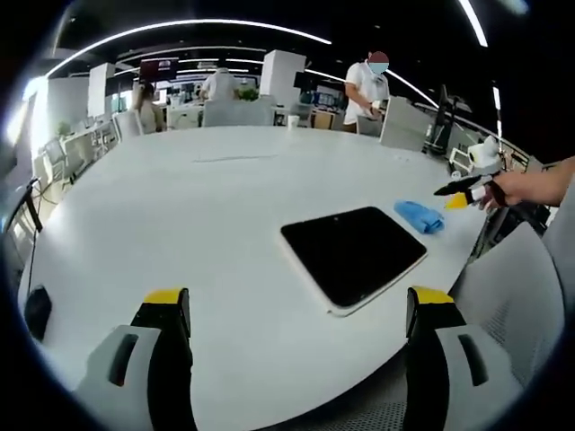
What is the depth value of the spot at (350, 139), in mm? -> 1119mm
What is the distance between the camera and the spot at (278, 237), in mm? -> 297mm
distance the spot at (311, 286) and the spot at (278, 237)
[mm] -> 101mm
How do the spot at (311, 286) and the spot at (344, 203) compare, which is closer to the camera? -> the spot at (311, 286)
The spot at (260, 276) closer than 170mm to the lens? -> no
Of the spot at (305, 58) and the spot at (361, 196), which one is farther from the camera? -> the spot at (305, 58)
